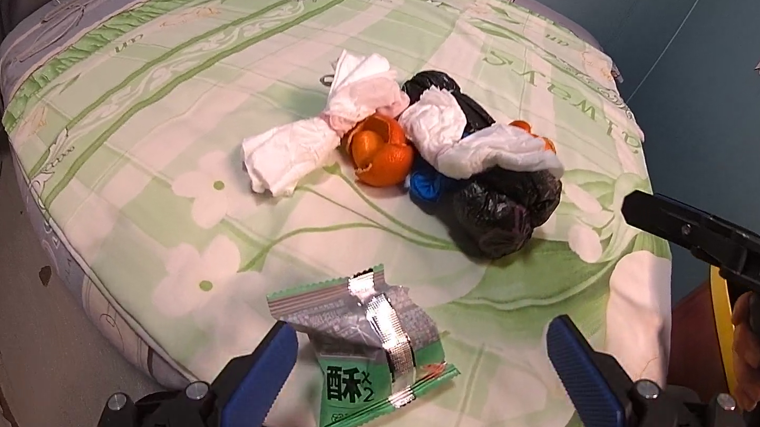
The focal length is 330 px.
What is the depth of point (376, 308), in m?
0.137
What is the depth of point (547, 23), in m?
0.704
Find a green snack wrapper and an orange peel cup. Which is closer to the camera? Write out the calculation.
Green snack wrapper: at (379, 349), depth ≈ 12.5 cm
Orange peel cup: at (376, 145), depth ≈ 23.8 cm
Compare the depths: 12.5 < 23.8
Closer: green snack wrapper
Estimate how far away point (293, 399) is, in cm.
14.0
